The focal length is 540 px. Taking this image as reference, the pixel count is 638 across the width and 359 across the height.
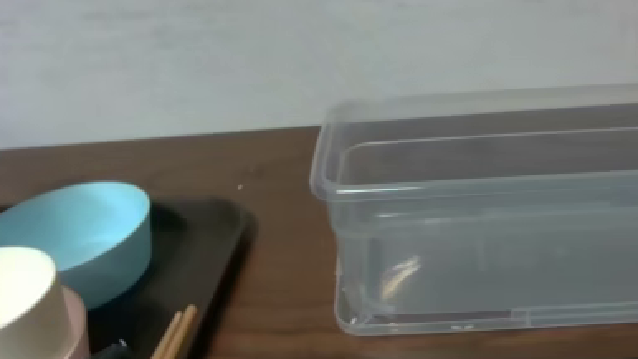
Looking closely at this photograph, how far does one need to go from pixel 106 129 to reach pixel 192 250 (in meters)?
0.29

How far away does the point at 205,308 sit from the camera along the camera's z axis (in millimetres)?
363

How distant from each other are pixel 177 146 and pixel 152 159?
0.03 meters

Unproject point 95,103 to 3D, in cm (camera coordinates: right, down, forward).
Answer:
(-24.6, -8.4, 64.0)

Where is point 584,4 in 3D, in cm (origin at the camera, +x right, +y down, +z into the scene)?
(27.5, -18.2, 52.7)

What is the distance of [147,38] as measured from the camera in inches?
23.53

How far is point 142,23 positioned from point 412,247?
0.42 m

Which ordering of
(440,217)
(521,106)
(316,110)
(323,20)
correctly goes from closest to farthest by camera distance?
(440,217), (521,106), (323,20), (316,110)

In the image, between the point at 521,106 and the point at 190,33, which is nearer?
the point at 521,106

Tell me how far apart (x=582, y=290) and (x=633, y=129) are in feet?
0.45

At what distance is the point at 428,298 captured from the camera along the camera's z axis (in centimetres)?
32.5

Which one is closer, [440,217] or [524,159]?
[440,217]

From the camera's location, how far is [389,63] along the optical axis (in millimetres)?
581

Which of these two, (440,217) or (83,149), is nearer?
(440,217)

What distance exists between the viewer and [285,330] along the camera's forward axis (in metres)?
0.34

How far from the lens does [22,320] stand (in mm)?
253

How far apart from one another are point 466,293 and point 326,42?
0.34 metres

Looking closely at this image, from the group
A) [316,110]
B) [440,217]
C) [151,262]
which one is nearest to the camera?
[440,217]

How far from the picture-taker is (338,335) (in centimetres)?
33.2

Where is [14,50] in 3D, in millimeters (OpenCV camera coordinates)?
(-319, -136, 620)

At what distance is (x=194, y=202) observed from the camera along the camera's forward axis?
50.0cm

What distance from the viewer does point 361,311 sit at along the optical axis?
336mm

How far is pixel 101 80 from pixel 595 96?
0.51 metres
